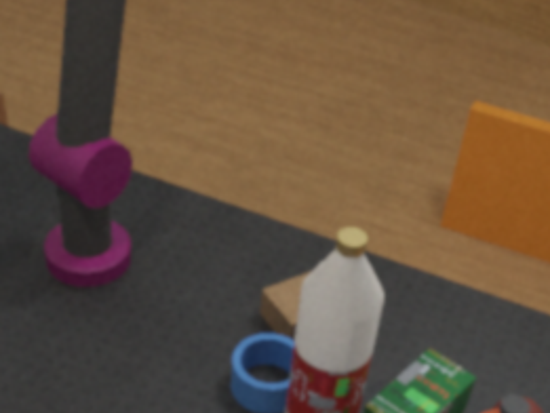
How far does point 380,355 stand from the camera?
1247 mm

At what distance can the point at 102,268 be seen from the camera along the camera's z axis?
1.291 m

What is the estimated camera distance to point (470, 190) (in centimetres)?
277.8

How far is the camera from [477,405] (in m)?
1.189
